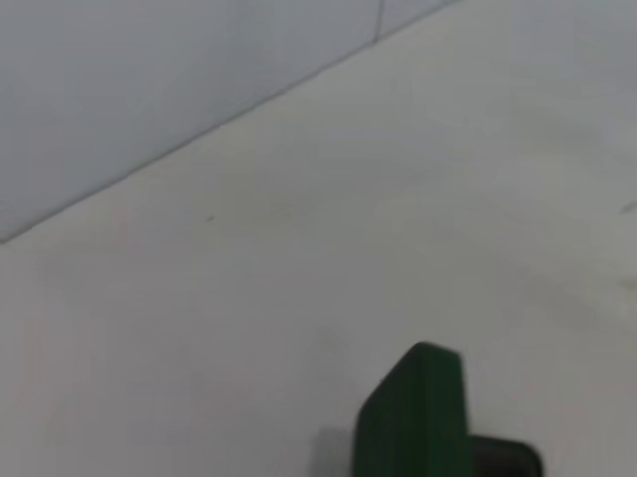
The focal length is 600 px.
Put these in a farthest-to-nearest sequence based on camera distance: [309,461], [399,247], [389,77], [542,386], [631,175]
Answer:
[389,77]
[631,175]
[399,247]
[542,386]
[309,461]

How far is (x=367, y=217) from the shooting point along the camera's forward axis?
1.299ft

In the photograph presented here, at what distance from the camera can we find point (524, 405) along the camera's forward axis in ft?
0.991

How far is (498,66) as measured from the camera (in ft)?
1.875

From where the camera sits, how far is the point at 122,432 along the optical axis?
0.901ft

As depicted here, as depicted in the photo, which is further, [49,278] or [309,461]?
[49,278]

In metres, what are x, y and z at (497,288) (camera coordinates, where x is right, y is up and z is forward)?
(0.109, -0.028, 0.359)

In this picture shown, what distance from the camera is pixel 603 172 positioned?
0.456 metres

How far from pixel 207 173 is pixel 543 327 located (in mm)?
234

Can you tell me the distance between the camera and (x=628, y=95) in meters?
0.550

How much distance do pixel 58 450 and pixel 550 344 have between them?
251 mm

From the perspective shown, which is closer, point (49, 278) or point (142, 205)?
point (49, 278)

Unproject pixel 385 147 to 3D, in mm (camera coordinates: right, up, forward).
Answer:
(55, 71, 457)

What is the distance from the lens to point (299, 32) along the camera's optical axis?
457 mm

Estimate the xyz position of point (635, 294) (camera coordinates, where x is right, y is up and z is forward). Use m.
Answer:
(0.192, -0.032, 0.365)

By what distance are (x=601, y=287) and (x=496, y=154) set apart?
138mm

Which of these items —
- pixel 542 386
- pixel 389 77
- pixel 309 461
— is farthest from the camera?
pixel 389 77

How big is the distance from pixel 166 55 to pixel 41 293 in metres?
0.156

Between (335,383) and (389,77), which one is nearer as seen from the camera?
(335,383)

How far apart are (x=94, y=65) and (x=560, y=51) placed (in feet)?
1.533

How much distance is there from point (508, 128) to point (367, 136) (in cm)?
11.8

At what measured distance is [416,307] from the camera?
343 millimetres

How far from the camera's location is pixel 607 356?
329 millimetres
